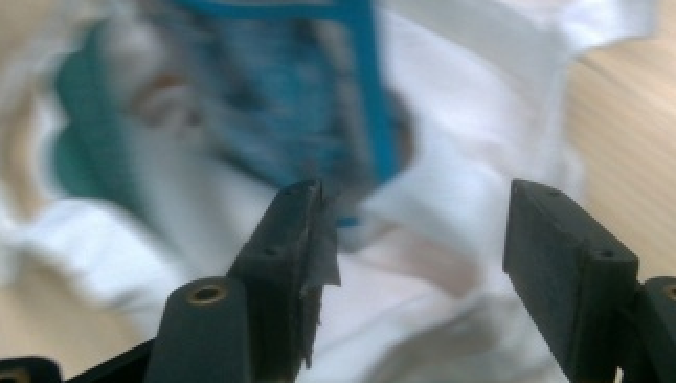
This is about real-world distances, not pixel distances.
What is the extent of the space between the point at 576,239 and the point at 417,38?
222mm

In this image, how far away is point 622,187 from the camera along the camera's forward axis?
236 millimetres

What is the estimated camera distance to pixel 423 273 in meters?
0.207

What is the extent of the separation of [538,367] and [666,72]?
0.210 metres

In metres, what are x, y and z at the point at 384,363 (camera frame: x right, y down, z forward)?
(0.018, 0.065, 0.171)

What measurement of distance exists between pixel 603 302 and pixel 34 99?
0.363m

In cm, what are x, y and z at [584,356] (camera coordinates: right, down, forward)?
(4.0, 2.7, 7.1)

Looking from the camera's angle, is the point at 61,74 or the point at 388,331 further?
the point at 61,74

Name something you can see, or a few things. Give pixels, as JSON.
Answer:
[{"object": "blurred pouch", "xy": [277, 47]}]

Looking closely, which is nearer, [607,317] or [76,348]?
[607,317]

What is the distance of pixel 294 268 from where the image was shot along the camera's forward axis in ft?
0.238

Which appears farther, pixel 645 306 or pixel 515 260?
pixel 515 260

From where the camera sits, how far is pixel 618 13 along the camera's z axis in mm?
259

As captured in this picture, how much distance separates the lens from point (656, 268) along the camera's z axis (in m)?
0.214

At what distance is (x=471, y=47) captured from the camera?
26.6cm

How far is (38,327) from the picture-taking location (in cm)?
24.6

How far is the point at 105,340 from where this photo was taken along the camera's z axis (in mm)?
238

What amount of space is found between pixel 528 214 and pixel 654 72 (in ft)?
0.842
